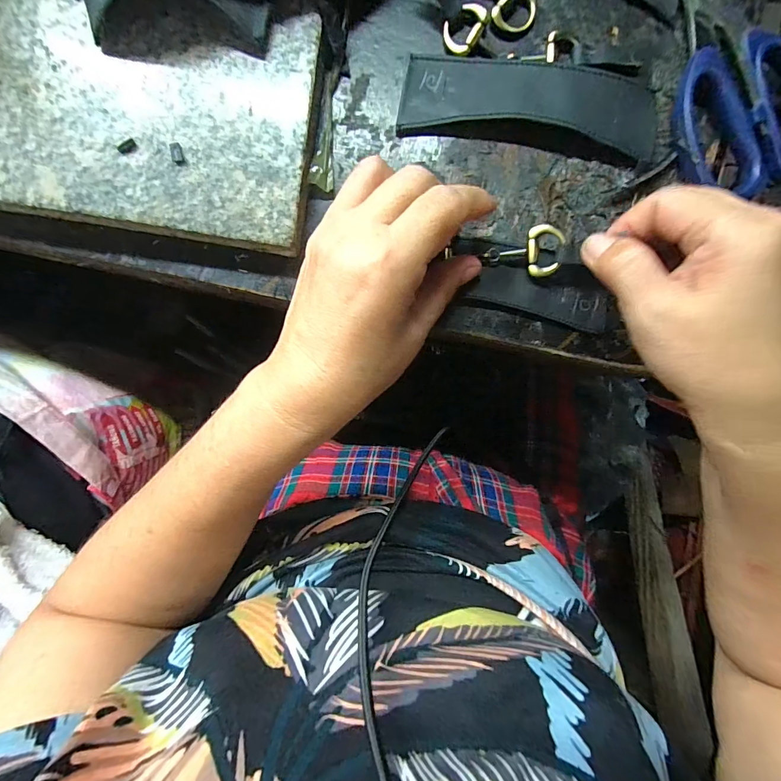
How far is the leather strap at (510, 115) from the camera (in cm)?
20.7
